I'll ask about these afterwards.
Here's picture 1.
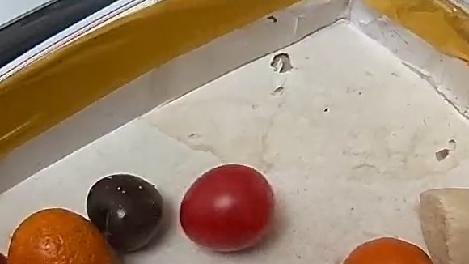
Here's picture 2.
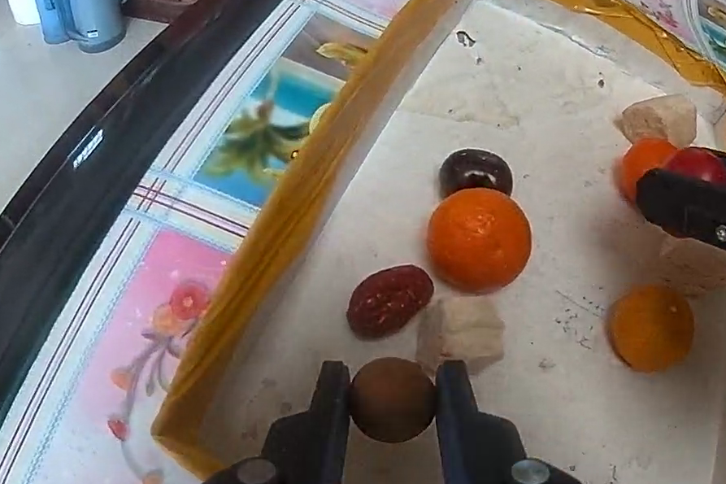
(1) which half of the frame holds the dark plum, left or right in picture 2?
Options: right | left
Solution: right
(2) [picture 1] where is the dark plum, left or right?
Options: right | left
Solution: left
